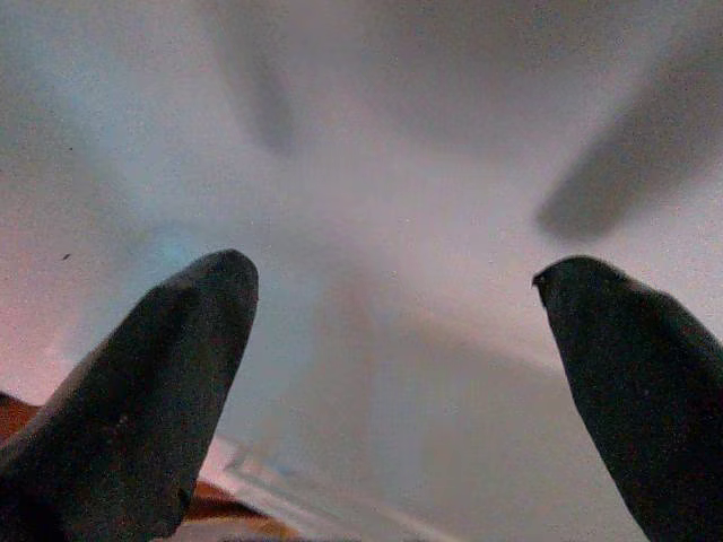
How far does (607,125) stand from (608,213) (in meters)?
0.026

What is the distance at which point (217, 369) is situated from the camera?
0.080 metres

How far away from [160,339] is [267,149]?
0.073 metres

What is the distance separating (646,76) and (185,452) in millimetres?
97

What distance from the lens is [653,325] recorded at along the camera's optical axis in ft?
0.227

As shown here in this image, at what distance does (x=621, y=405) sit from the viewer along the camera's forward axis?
0.074 metres

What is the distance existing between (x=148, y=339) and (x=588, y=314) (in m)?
0.075

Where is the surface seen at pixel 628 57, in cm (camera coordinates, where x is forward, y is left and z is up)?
(7.4, -4.4, 3.5)

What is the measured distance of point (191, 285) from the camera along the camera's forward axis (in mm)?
77

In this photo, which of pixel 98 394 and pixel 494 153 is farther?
pixel 494 153

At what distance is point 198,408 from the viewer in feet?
0.237

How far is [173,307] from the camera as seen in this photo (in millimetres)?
71

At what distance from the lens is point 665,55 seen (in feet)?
0.241

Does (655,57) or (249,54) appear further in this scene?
(249,54)

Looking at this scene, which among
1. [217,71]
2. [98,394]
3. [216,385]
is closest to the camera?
[98,394]

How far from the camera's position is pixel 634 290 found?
0.077m

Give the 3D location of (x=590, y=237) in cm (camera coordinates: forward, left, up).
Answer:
(11.3, -5.7, 0.8)

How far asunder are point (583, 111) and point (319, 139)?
0.061 meters

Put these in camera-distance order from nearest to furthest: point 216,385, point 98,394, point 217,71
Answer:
point 98,394 < point 216,385 < point 217,71

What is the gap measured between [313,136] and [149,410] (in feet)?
0.257

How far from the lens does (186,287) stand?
0.076 m

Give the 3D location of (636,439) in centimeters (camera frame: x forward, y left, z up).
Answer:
(7.0, -4.3, -2.7)

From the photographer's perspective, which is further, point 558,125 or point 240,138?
point 240,138
